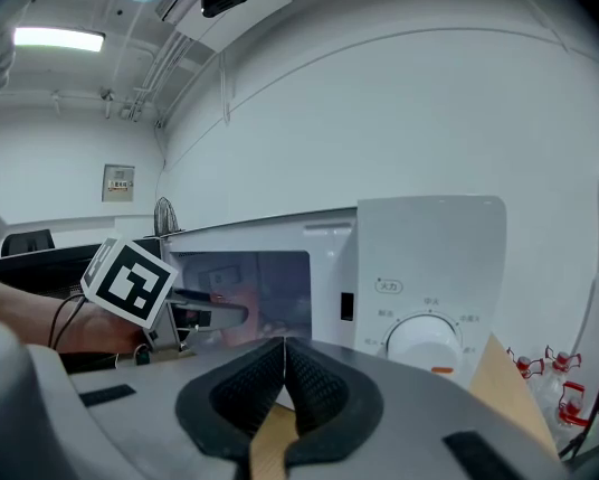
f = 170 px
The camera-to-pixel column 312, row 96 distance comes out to eighty-five centimetres.
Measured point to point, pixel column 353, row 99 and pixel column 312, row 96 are twenty-six centimetres apart.
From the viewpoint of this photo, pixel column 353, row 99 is seventy-four centimetres away.
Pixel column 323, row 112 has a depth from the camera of eighty-three centimetres.
